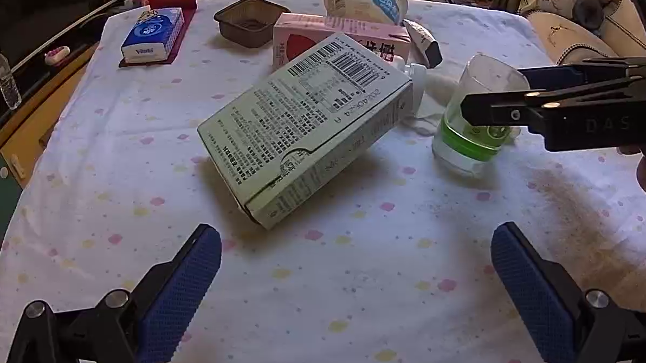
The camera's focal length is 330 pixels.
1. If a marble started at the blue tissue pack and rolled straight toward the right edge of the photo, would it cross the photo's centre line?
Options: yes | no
yes
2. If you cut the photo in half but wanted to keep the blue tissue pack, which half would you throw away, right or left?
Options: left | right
right
